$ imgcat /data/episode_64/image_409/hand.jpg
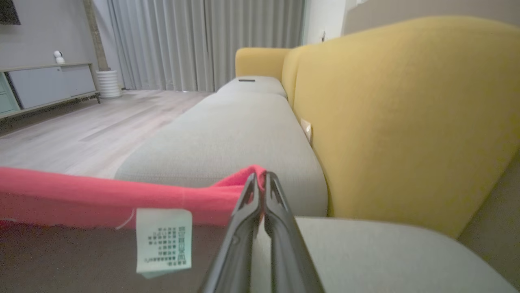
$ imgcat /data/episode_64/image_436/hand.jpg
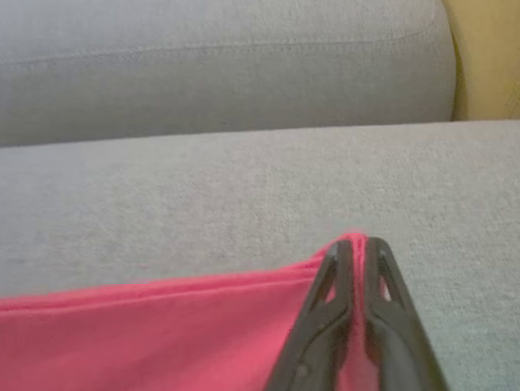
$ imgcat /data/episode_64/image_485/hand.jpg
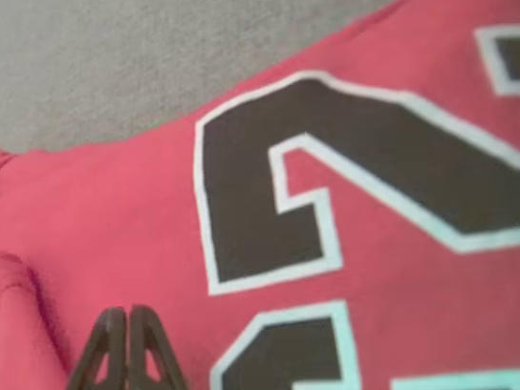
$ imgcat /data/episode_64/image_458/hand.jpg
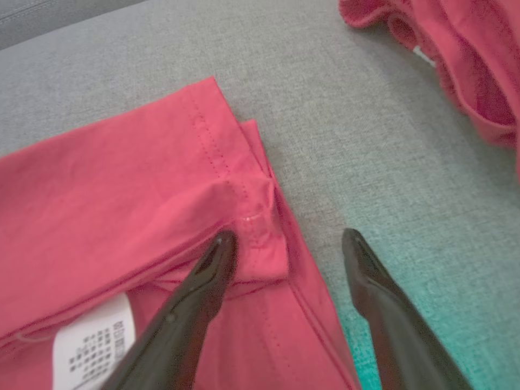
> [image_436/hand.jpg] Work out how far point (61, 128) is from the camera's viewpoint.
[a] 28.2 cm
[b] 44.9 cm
[b]
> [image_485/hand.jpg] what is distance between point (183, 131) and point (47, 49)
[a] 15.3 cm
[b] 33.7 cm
[a]
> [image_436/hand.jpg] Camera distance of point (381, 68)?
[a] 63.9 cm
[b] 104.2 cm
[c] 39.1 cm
[c]
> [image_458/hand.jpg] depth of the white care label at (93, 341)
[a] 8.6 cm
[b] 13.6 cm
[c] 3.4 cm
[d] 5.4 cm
[a]
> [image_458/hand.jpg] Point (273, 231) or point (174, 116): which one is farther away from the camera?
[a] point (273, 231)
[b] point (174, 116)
[b]
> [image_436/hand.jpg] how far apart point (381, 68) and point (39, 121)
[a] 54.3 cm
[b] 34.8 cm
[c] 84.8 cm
[b]
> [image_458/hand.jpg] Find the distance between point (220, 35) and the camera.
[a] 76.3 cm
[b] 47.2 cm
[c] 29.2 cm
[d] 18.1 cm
[d]
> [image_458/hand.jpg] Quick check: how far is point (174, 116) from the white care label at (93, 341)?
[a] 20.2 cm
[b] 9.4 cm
[b]
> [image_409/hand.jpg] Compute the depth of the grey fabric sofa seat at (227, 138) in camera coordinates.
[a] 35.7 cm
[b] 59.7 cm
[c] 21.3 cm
[b]
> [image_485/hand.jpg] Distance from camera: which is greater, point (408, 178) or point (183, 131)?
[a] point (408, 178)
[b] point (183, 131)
[b]
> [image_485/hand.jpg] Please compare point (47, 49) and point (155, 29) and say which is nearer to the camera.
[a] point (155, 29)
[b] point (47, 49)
[a]
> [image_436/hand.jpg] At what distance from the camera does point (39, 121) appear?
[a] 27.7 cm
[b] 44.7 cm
[b]
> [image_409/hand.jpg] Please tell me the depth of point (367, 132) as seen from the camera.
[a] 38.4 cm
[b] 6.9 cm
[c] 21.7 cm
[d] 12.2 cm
[a]
